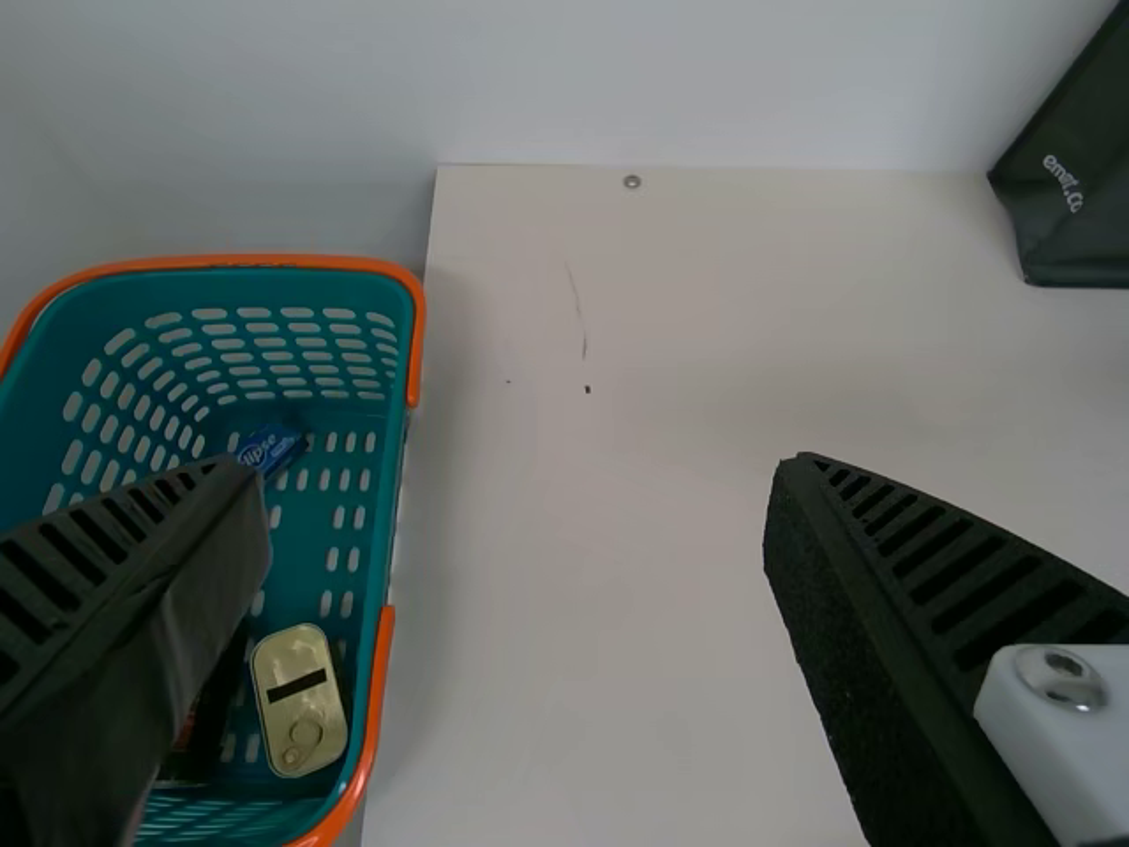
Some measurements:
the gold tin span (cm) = 10.1
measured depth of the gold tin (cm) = 48.7
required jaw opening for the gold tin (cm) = 5.8
